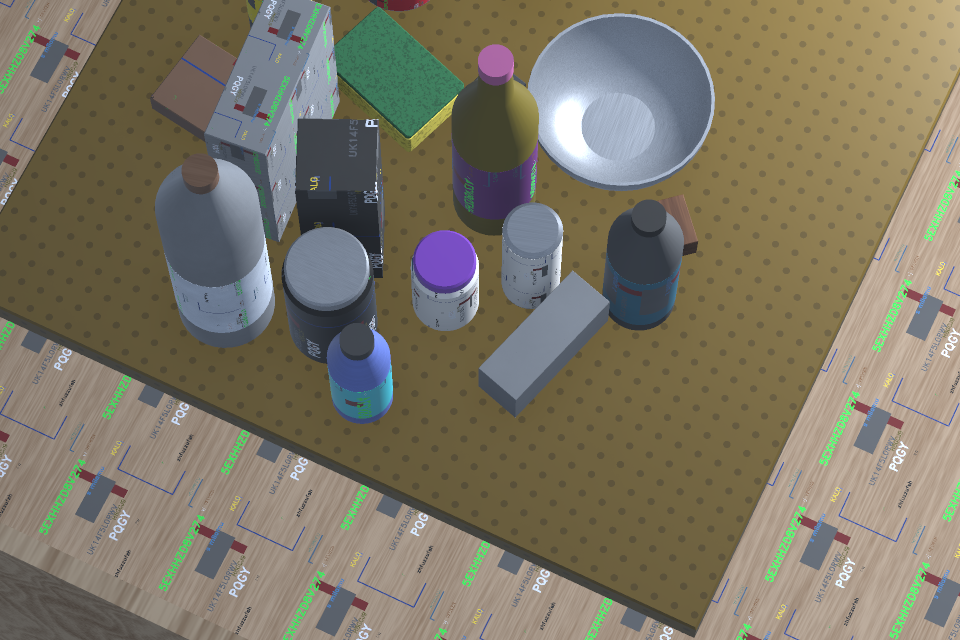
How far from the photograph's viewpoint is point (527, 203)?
9.538 feet

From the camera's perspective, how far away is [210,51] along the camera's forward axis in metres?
3.073

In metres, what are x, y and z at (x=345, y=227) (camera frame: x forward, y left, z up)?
(2.907, 0.118, 0.081)

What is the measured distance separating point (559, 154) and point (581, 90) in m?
0.076

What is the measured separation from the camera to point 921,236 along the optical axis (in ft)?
12.885

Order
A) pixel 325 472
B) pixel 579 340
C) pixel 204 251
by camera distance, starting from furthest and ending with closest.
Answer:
pixel 325 472 → pixel 579 340 → pixel 204 251

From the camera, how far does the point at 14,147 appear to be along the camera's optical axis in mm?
3966

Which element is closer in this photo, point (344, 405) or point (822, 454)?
point (344, 405)

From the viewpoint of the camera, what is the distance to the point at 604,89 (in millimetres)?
3082

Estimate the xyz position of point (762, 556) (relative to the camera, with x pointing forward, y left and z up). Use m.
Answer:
(3.792, -0.323, -0.270)

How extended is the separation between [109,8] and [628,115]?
113.6cm

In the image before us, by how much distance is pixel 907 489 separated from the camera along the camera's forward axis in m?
3.820

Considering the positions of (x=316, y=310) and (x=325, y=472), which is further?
(x=325, y=472)

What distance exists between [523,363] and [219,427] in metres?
0.968

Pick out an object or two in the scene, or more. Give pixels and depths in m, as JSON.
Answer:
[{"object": "sponge", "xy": [395, 79], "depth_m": 3.050}, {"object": "bowl", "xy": [621, 101], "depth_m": 3.079}]

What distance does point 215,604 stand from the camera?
3773 mm

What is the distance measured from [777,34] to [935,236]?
2.877 ft

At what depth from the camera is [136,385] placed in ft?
12.673
